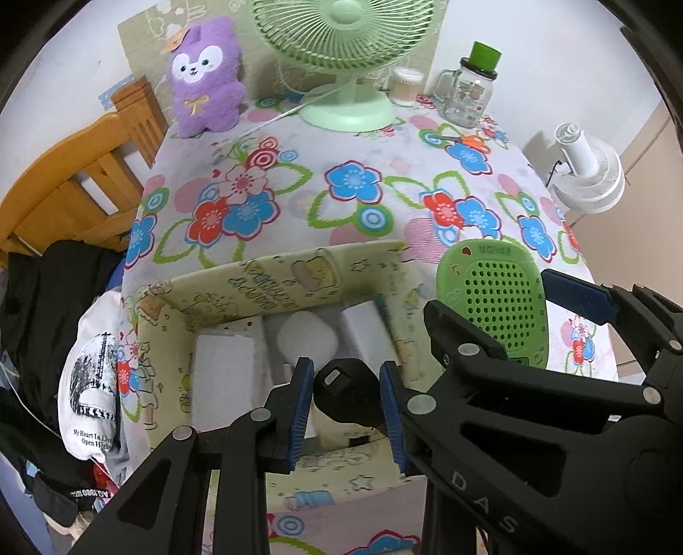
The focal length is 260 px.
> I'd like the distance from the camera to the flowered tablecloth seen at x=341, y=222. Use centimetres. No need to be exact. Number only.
29
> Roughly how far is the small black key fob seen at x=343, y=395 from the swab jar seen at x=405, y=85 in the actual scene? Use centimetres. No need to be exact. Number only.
52
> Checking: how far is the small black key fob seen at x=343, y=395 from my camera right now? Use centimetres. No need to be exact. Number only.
11
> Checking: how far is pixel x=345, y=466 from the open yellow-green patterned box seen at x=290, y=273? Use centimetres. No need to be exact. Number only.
14
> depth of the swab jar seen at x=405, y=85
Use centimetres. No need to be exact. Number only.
36
